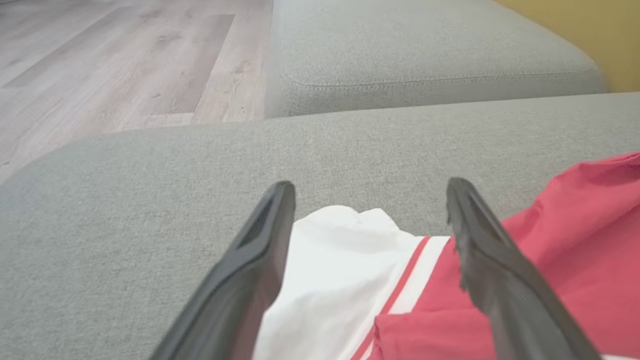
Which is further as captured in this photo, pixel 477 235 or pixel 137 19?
pixel 137 19

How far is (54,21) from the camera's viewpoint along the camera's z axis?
218.5cm

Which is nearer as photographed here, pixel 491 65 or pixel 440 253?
pixel 440 253

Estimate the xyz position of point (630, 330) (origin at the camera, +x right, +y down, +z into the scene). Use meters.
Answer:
(0.133, 0.066, 0.153)

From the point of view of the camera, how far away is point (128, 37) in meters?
1.90

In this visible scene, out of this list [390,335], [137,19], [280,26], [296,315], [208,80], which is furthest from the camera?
[137,19]

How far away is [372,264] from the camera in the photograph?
8.16 inches

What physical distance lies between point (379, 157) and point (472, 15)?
0.57 meters

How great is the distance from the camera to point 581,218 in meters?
0.21

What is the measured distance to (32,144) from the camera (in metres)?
1.12

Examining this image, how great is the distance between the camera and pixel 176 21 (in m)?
2.10

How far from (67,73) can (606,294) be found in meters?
1.80

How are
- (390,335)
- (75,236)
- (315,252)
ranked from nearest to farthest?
(390,335), (315,252), (75,236)

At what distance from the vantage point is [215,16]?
7.136 ft

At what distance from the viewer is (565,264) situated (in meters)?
0.20

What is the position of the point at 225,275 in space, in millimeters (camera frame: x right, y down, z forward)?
(-18, 18, 77)

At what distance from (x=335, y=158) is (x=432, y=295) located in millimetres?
156

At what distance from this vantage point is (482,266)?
78 mm

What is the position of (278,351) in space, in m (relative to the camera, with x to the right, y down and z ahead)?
(-0.018, 0.079, 0.186)

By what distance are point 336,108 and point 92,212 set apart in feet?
1.11

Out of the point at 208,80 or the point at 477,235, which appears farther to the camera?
the point at 208,80

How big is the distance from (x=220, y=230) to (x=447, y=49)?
1.578 feet

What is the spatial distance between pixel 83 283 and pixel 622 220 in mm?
323
